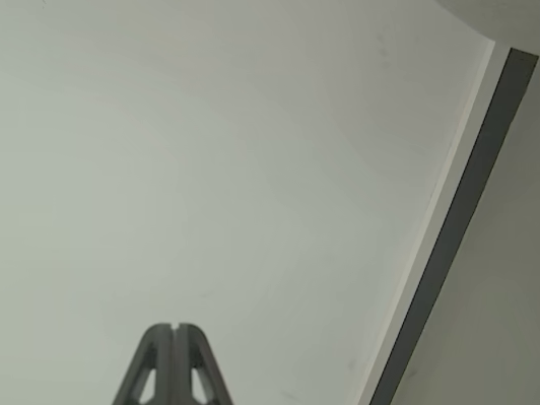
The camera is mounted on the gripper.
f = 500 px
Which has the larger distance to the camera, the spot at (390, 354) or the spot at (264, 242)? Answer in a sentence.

Comparing the spot at (390, 354) with the spot at (264, 242), the object at greater depth is the spot at (390, 354).

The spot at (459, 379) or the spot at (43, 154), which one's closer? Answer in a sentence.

Of the spot at (43, 154) and the spot at (459, 379), nearest the camera position is the spot at (43, 154).

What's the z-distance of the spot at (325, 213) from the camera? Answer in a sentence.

The estimated depth of the spot at (325, 213) from the camera is 762 mm.

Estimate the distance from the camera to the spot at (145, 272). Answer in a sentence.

The image puts the spot at (145, 272) at a depth of 727 mm.

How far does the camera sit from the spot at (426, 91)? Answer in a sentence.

The camera is separated from the spot at (426, 91) by 732 mm.

